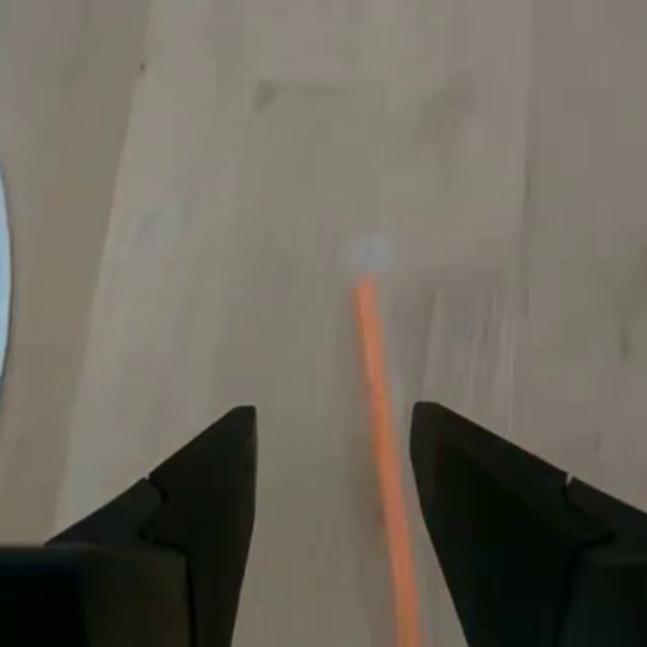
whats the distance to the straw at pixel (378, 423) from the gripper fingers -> roughly 2.8 inches
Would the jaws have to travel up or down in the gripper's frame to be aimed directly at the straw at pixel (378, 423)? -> down
